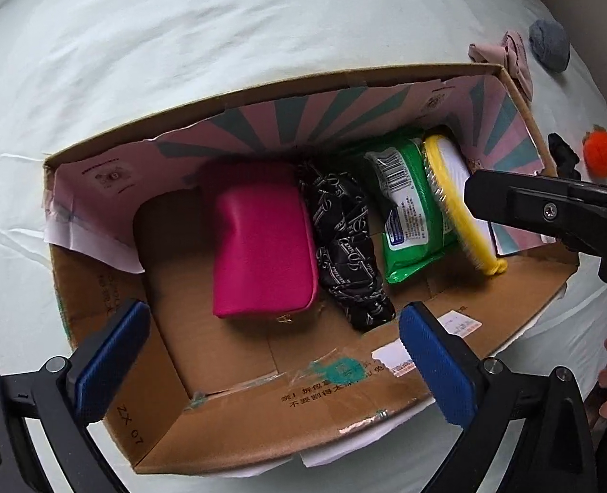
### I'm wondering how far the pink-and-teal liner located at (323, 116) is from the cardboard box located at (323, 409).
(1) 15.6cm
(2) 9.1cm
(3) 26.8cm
(1)

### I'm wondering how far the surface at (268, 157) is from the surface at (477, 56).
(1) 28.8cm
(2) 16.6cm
(1)

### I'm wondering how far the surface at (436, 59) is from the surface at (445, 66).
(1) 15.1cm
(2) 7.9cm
(1)

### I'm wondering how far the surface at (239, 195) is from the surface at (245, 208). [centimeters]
0.8cm

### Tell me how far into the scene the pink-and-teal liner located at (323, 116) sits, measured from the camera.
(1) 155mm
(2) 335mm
(1)

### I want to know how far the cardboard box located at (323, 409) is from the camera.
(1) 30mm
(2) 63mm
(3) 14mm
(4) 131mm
(4)

